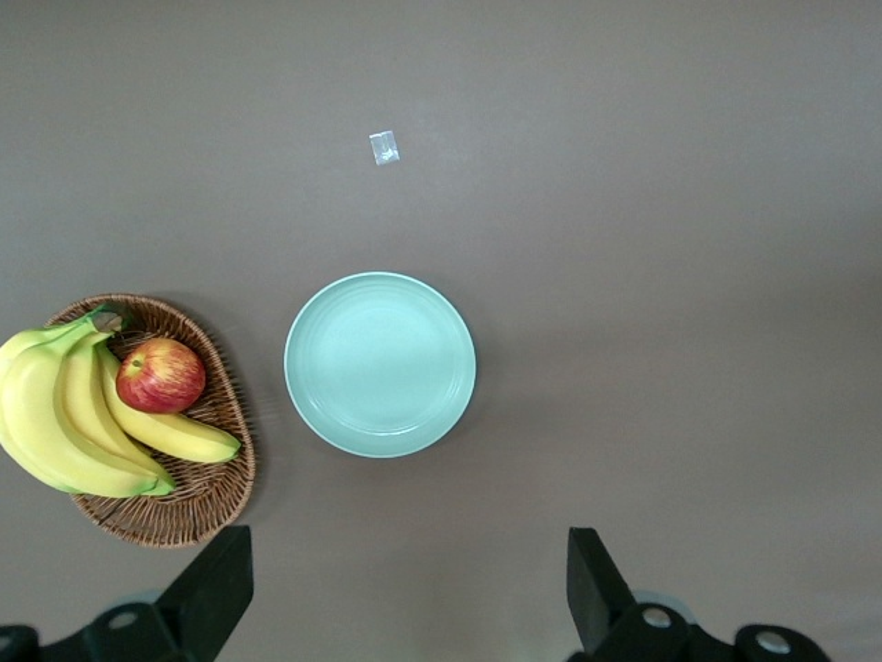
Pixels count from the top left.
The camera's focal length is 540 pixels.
1. Which way should the camera pan to push the red-yellow apple further from the centre of the view, right or left? Format: JSON
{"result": "right"}
2. If the gripper moved sideways into the red-yellow apple, which side of the gripper, right or left, would trail behind the contact, as the camera sees it? Format: JSON
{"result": "right"}
